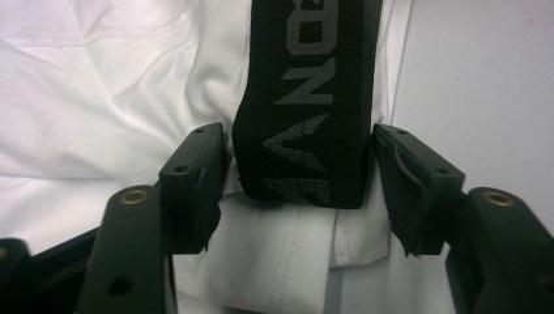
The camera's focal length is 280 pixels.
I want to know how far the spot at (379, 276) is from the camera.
3.7 inches
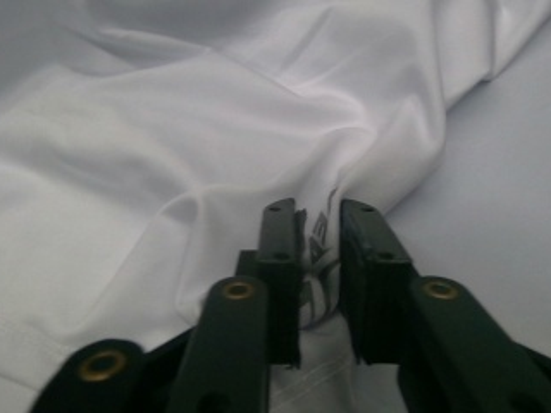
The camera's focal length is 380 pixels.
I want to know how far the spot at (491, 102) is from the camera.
5.6 inches
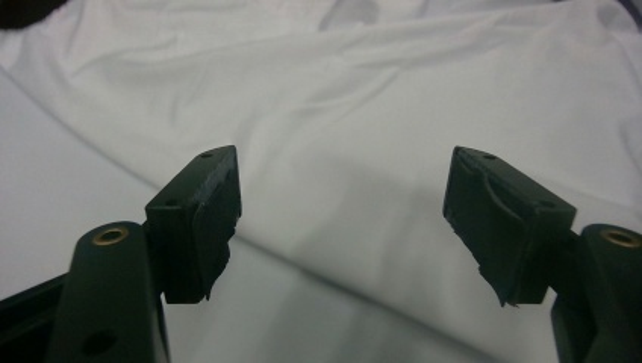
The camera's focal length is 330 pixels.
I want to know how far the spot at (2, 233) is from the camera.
5.9 inches
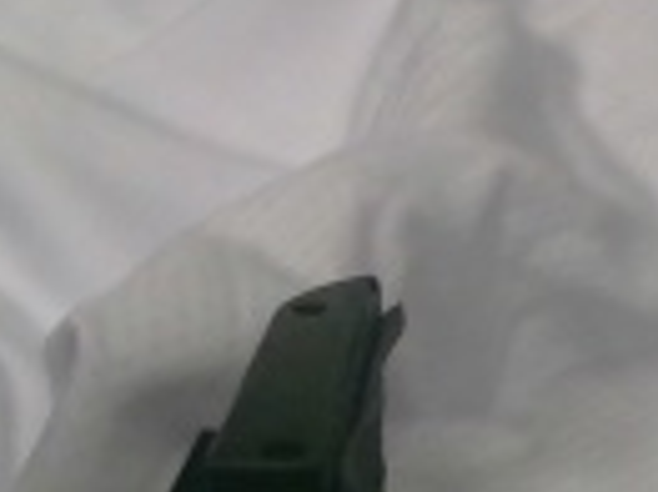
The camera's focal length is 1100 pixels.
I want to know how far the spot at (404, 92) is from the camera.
8.3 inches
